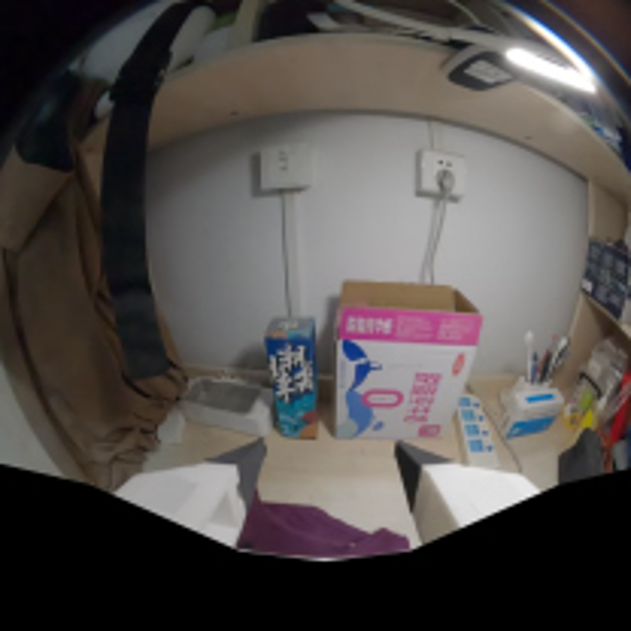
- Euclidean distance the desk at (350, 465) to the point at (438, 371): 0.229 meters
